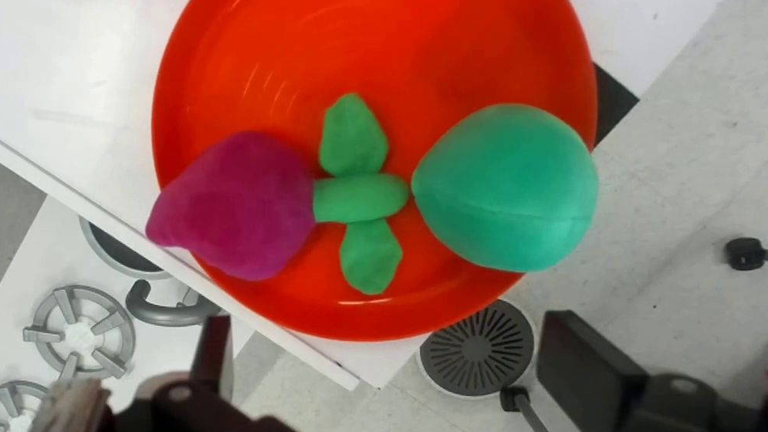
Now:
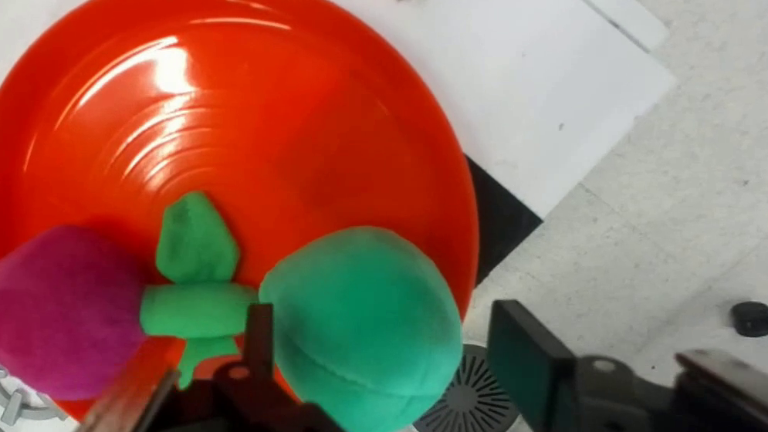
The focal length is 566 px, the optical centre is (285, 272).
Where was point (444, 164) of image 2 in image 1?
[566, 46]
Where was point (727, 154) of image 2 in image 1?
[717, 98]
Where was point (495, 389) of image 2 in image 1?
[509, 337]
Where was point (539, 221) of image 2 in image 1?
[637, 103]
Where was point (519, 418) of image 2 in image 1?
[532, 361]
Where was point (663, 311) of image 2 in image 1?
[663, 252]
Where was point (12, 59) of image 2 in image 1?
out of view
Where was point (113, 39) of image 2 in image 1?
out of view
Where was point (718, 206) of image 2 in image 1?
[710, 148]
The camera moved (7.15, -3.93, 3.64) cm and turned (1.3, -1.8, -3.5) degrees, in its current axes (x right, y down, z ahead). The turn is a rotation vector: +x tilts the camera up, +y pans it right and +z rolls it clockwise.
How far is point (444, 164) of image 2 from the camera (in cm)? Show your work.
In image 1: (566, 46)
Lens distortion: small
With the camera's turn undone = (566, 46) rotated by (-1.3, 1.8, 3.5) degrees = (599, 75)
Shift in x = 599 - 444 = 155 px
Pixels from centre = 599 - 285 = 314 px
Depth = (focal length × move right - pixels from centre × move ahead) / shift = (566 × 7.15 - 314 × 3.64) / 155 = (4046.9 - 1142.96) / 155 = 2903.94 / 155 = 18.7 cm
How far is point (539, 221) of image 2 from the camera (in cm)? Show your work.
In image 1: (637, 103)
Lens distortion: small
With the camera's turn undone = (637, 103) rotated by (-1.3, 1.8, 3.5) degrees = (669, 136)
Shift in x = 669 - 539 = 130 px
Pixels from centre = 669 - 285 = 384 px
Depth = (focal length × move right - pixels from centre × move ahead) / shift = (566 × 7.15 - 384 × 3.64) / 130 = (4046.9 - 1397.76) / 130 = 2649.14 / 130 = 20.4 cm
